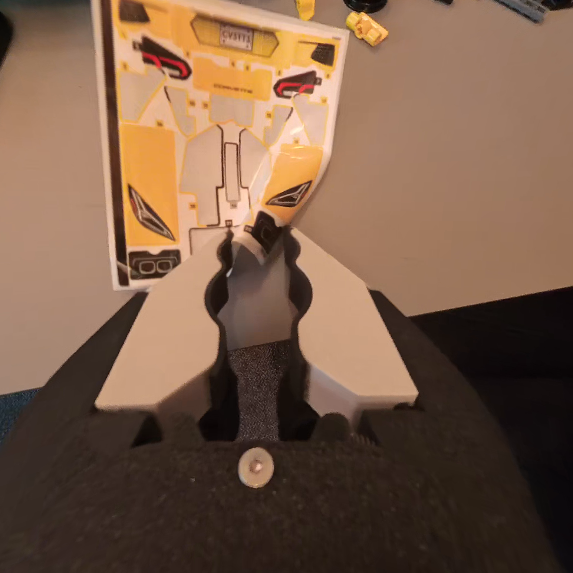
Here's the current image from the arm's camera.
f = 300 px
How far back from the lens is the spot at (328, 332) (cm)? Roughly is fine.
8 centimeters.
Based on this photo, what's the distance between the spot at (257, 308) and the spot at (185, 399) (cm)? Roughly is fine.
~8 centimeters
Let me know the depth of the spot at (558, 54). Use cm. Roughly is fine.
It's roughly 19 centimeters from the lens.
